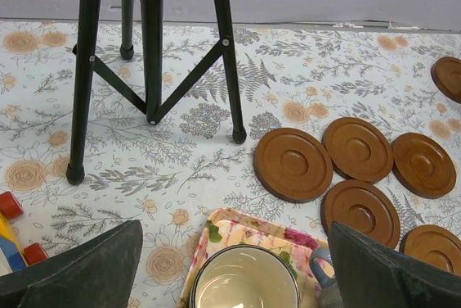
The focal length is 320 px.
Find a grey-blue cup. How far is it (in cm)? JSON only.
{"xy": [329, 300], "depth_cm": 32.1}
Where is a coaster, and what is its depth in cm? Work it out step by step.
Pixel: (291, 162)
Opposite edges: (256, 147), (329, 184)
Size in pixels = √((329 − 256)² + (184 − 147)²) = 82 px
Real size ≈ 10.8 cm
Distance from the camera = focal length × real size / size in pixels = 320 × 10.8 / 82 = 42.1 cm
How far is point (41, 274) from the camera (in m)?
0.084
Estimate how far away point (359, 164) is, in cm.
45.5
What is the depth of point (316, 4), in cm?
58.1
